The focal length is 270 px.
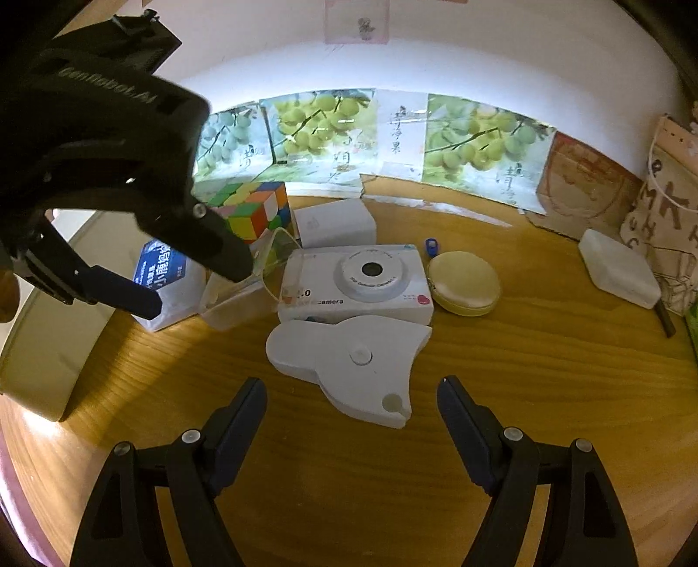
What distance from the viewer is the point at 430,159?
28.8 centimetres

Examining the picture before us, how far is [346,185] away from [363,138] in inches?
3.16

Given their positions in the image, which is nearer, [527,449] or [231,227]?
[527,449]

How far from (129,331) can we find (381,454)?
212mm

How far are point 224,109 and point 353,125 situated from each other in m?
0.193

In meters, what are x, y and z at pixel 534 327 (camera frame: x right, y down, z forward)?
(0.126, 0.013, 0.157)

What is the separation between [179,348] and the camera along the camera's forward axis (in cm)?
15.6

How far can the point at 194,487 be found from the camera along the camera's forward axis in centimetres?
4.9

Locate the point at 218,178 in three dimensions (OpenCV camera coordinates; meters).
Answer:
(-0.200, -0.192, 0.328)

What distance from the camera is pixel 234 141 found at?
316 mm

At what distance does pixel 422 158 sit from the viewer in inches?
11.38

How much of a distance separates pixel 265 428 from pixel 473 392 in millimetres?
114

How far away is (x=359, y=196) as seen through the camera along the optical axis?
10.11 inches

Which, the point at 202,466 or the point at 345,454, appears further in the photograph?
the point at 345,454

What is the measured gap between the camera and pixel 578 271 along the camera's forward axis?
19.0 cm

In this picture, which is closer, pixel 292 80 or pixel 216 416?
pixel 216 416

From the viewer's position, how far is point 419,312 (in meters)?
0.151

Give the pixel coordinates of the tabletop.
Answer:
(523, 393)
